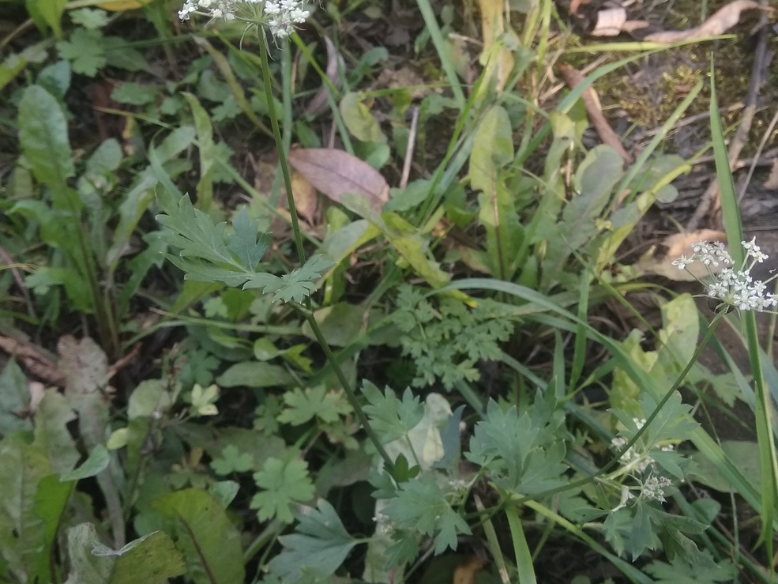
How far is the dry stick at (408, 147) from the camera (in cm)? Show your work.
Endpoints: (417, 105), (403, 188)
True span ≈ 4.0 cm
Span in the image = sqrt((417 - 403)^2 + (188 - 105)^2) = 84 px
Focal length ≈ 940 px
Distance from the camera = focal length * true span / span in the image = 940 * 4.0 / 84 = 44.8 cm
